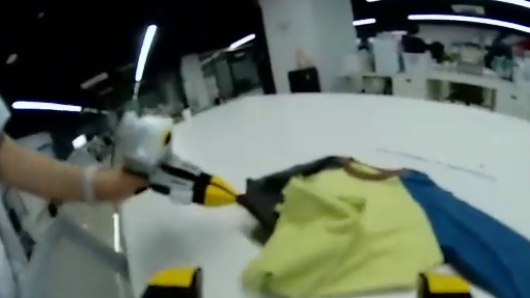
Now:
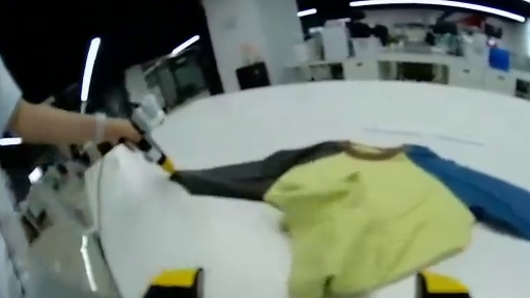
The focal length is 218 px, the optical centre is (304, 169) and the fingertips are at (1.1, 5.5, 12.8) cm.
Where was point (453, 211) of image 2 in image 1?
[423, 246]
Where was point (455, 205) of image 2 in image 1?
[429, 240]
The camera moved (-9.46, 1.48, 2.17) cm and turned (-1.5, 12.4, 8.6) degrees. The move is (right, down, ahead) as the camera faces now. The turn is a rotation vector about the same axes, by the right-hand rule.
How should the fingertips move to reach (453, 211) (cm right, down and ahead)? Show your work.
Same point in image 1: (423, 246)
Lens distortion: too large to triangulate
Estimated depth ≈ 24.0 cm
Right of the camera ≈ 20.0 cm
Down from the camera ≈ 5.6 cm
From the fingertips = (right, down, depth) - fingertips = (20.0, 5.6, 24.0) - (1.1, 5.5, 12.8) = (18.9, 0.1, 11.2) cm
Is that point where the fingertips would close? no
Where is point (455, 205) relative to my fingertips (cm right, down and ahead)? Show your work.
Same point in image 1: (429, 240)
Lens distortion: too large to triangulate
Estimated depth ≈ 24.7 cm
Right of the camera ≈ 20.9 cm
Down from the camera ≈ 4.9 cm
From the fingertips = (right, down, depth) - fingertips = (20.9, 4.9, 24.7) - (1.1, 5.5, 12.8) = (19.8, -0.6, 11.9) cm
Is that point where the fingertips would close? no
